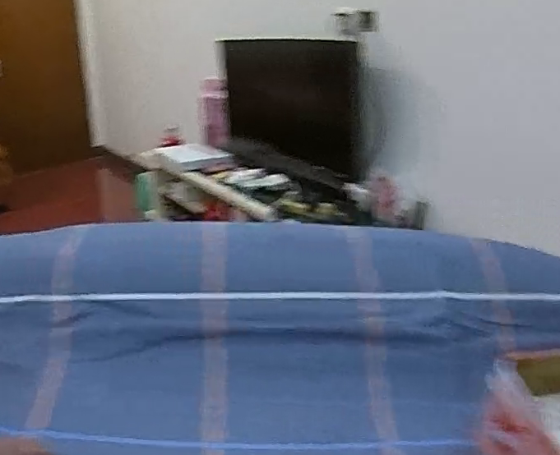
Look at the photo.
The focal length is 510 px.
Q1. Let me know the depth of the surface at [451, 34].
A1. 1.34m

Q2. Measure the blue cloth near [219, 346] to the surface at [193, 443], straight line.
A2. 0.06m

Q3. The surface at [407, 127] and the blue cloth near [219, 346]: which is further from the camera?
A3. the surface at [407, 127]

